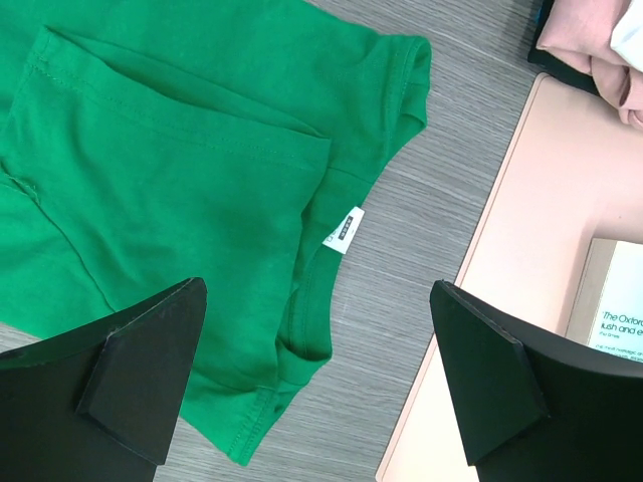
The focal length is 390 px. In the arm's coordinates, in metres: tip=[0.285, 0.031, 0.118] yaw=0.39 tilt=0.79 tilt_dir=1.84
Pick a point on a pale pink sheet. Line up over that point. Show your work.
Pale pink sheet: pixel (577, 32)
Where the gripper would land: (299, 255)
Offset right in the image ≈ 0.146 m
Offset up in the image ≈ 0.125 m
Image right, in the arm's axes = (cos(yaw), sin(yaw)) = (cos(0.39), sin(0.39)) = (0.925, 0.380)
Image up, in the arm's axes = (-sin(yaw), cos(yaw)) = (-0.380, 0.925)
Move = offset right × image right + offset up × image up = 0.146 × (0.925, 0.380) + 0.125 × (-0.380, 0.925) = (0.088, 0.171) m
Target = tip + move = (0.285, 0.031) + (0.088, 0.171) = (0.373, 0.202) m
Length of the move = √(0.088² + 0.171²) = 0.192 m
Lined up already (within 0.02 m)? 0.192 ≥ 0.02, so no
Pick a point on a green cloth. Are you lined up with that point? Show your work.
Green cloth: pixel (197, 138)
Where the gripper would land: (299, 255)
Offset right in the image ≈ -0.058 m
Offset up in the image ≈ 0.068 m
Image right, in the arm's axes = (cos(yaw), sin(yaw)) = (cos(0.39), sin(0.39)) = (0.925, 0.380)
Image up, in the arm's axes = (-sin(yaw), cos(yaw)) = (-0.380, 0.925)
Move = offset right × image right + offset up × image up = -0.058 × (0.925, 0.380) + 0.068 × (-0.380, 0.925) = (-0.079, 0.041) m
Target = tip + move = (0.285, 0.031) + (-0.079, 0.041) = (0.206, 0.072) m
Length of the move = √((-0.079)² + 0.041²) = 0.089 m
Lined up (within 0.02 m)? 0.089 ≥ 0.02, so no
